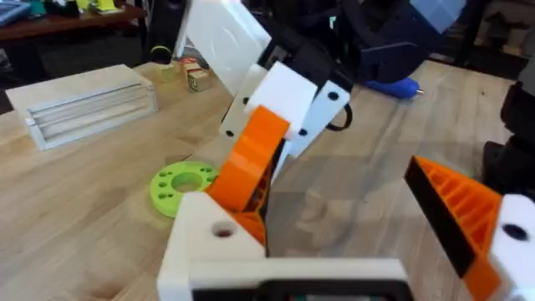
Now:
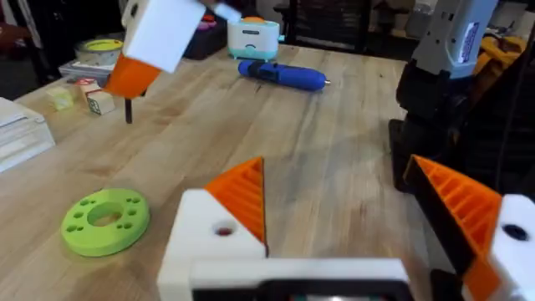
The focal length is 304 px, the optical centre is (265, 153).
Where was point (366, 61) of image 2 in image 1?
[467, 76]
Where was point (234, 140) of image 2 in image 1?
hidden
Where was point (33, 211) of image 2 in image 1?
[135, 163]
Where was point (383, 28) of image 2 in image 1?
[493, 42]
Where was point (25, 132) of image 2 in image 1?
[138, 96]
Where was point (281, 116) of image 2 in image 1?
[364, 118]
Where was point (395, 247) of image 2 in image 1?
hidden
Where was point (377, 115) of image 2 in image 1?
[472, 134]
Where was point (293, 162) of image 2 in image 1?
[370, 166]
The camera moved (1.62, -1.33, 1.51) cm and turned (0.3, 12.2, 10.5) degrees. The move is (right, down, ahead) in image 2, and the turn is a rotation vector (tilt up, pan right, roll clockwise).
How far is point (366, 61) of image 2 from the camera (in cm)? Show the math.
In image 1: (467, 76)
Lens distortion: small
Without the rotation = (467, 76) rotated by (-0.3, -12.2, -10.5) degrees = (369, 59)
Parallax in x = 369 − 366 = 3 px, too small to triangulate
Estimated depth ≈ 86.5 cm
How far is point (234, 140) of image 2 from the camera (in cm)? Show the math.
In image 1: hidden, so can't triangulate
Estimated depth ≈ 51.0 cm
